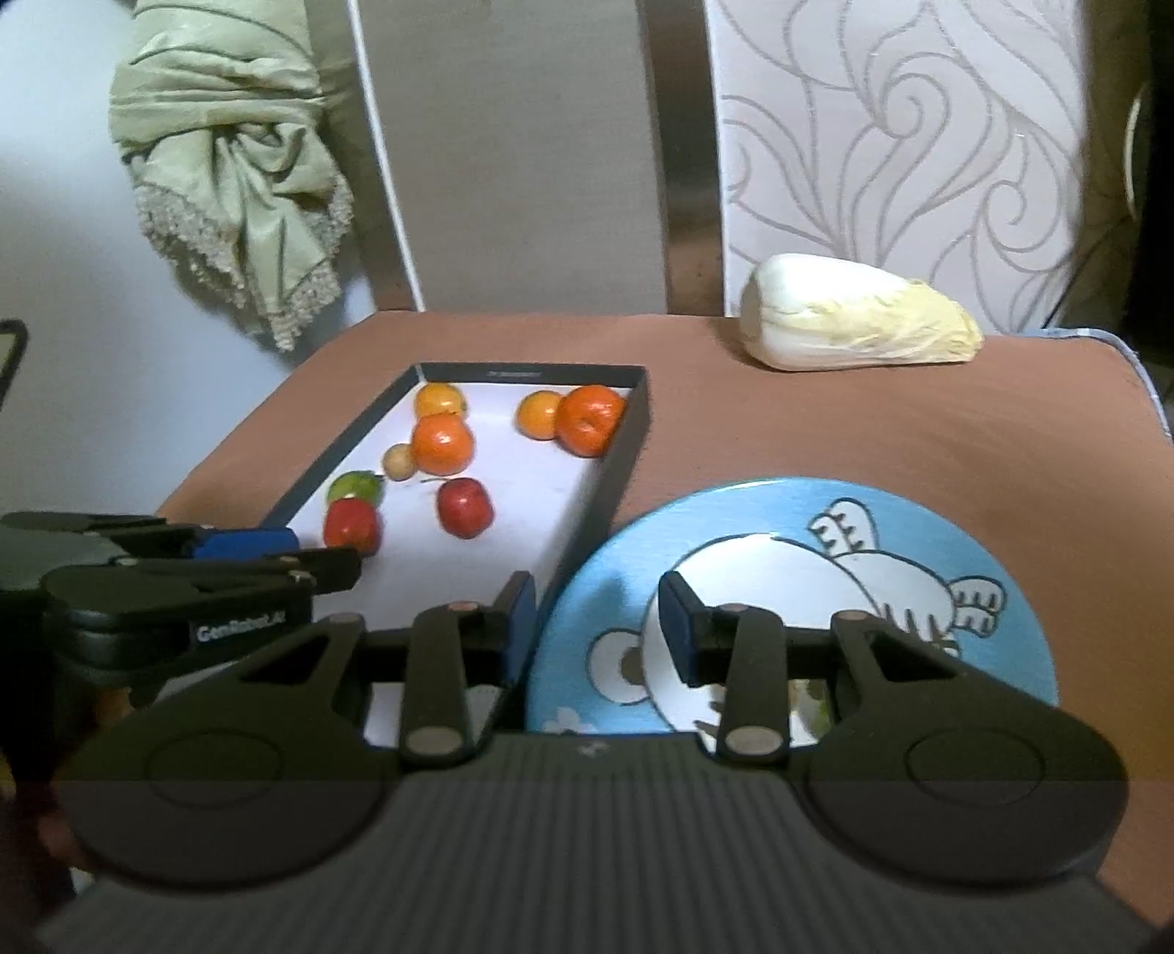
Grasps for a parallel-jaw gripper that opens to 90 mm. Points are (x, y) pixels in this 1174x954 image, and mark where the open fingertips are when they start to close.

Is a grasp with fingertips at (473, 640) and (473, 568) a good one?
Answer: No

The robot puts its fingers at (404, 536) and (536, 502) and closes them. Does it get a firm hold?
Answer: Yes

